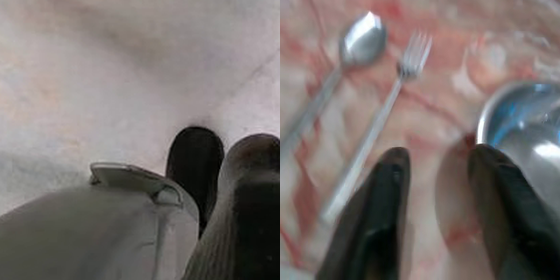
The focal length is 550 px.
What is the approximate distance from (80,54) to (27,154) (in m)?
0.139

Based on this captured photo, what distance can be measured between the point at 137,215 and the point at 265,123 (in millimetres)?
405

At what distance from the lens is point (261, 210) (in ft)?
0.221

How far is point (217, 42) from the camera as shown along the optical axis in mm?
648

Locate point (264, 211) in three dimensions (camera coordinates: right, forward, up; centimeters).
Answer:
(1.6, 6.7, -0.9)

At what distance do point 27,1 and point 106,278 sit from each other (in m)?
0.565

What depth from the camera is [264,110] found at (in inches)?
25.14

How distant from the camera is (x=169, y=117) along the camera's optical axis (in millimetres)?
663

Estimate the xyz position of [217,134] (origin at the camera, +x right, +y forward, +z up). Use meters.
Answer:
(0.094, 0.652, 0.006)

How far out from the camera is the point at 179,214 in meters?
0.369

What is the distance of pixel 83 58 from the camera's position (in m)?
0.685

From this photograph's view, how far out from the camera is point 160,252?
0.304 meters

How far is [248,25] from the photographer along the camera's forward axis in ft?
2.095

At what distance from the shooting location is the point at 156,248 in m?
0.291

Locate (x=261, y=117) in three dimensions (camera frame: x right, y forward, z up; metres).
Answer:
(0.147, 0.639, 0.027)
